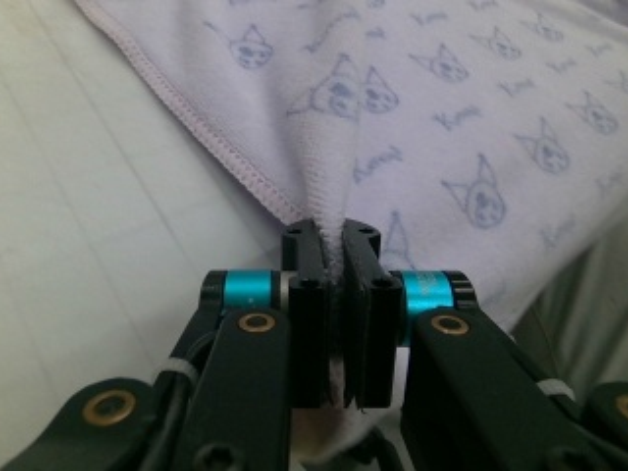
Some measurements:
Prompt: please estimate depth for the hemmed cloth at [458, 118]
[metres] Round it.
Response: 0.18 metres.

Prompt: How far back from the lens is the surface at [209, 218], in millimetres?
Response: 122 millimetres.

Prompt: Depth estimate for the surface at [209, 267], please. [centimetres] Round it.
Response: 11 centimetres.

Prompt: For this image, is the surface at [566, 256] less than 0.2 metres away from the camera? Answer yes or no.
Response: Yes.

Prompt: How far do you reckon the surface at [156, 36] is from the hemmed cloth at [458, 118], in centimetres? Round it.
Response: 12 centimetres.

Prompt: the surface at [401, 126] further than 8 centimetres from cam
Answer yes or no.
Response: Yes.

